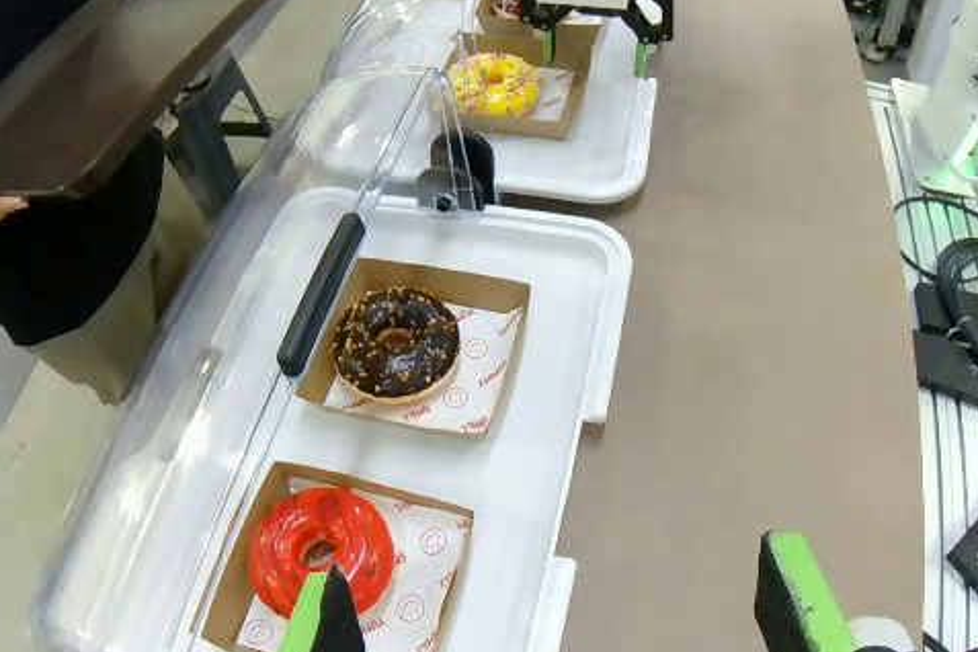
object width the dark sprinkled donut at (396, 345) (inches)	3.6
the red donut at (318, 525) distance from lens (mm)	452
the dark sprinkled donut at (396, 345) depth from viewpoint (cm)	53.2
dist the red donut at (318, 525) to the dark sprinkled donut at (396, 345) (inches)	5.7
